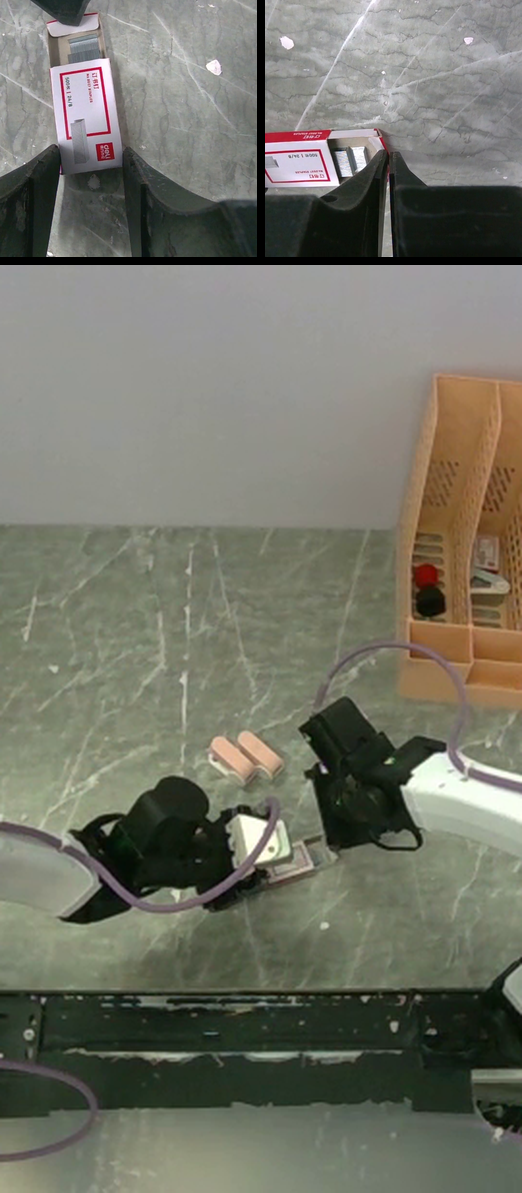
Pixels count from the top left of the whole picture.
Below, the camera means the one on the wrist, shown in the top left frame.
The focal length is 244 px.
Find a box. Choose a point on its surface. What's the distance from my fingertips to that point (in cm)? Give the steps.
Where the fingertips would meet: at (91, 152), depth ≈ 14.9 cm
Box: at (86, 99), depth ≈ 15.0 cm
Forward = object depth − fingertip depth = 15.0 − 14.9 = 0.1 cm
Right of the fingertips ≈ -0.3 cm
Down from the fingertips ≈ -3.2 cm
Straight-line distance = √(forward² + right² + down²) = √(0.1² + (-0.3)² + (-3.2)²) = 3.2 cm
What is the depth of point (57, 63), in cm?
16.7
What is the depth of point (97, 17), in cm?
16.5
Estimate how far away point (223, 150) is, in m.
0.15
